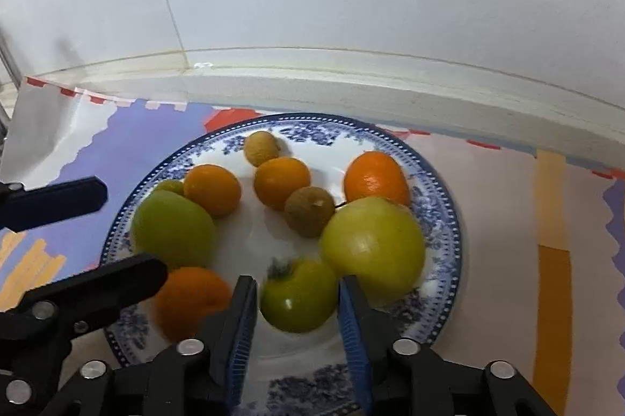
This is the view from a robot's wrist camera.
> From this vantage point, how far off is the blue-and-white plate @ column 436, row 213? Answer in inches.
approximately 6.9 inches
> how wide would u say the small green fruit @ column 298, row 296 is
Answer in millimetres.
approximately 26 millimetres
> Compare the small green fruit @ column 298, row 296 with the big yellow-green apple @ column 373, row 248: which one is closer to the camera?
the small green fruit
